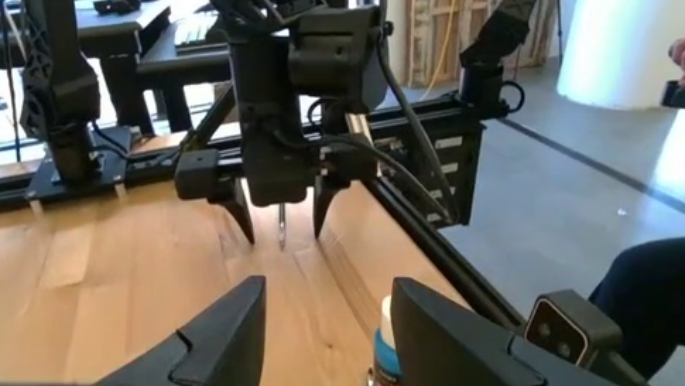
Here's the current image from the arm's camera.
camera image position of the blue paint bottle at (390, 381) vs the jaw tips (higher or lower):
lower
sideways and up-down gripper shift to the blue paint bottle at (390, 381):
right 5.0 centimeters, then down 12.4 centimeters
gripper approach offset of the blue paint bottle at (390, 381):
11.9 centimeters
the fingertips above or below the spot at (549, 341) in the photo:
above
